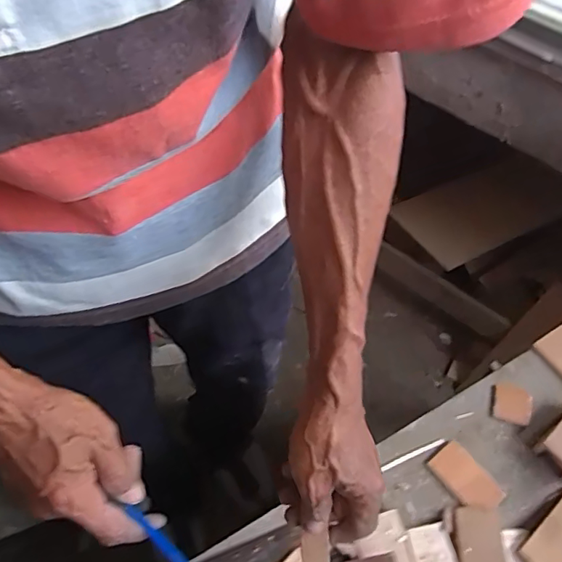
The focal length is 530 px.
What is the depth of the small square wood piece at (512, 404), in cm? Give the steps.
Edge pixels: (511, 383), (511, 424)
Actual size ≈ 4.5 cm
Apparent size = 424 − 383 = 41 px
Depth = focal length × actual size ÷ apparent size = 530 × 4.5 ÷ 41 = 58.2 cm
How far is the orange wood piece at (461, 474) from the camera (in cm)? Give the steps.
Edge pixels: (438, 450), (495, 508)
Actual size ≈ 8.2 cm
Apparent size = √((495 − 438)² + (508 − 450)²) = 81 px
Depth = focal length × actual size ÷ apparent size = 530 × 8.2 ÷ 81 = 53.7 cm
